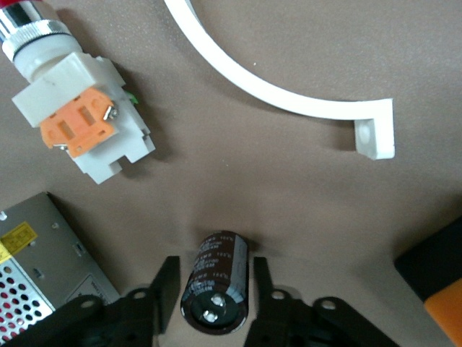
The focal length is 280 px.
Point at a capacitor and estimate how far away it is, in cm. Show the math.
Position in the image: (216, 278)
Edge pixels: (187, 283), (247, 283)
Size in the image = 247 - 187 = 60 px
Real size ~ 2.7 cm
Depth = focal length * real size / size in the image = 280 * 2.7 / 60 = 12.6 cm
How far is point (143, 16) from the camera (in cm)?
12.9
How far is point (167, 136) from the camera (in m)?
0.14
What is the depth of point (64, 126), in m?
0.12
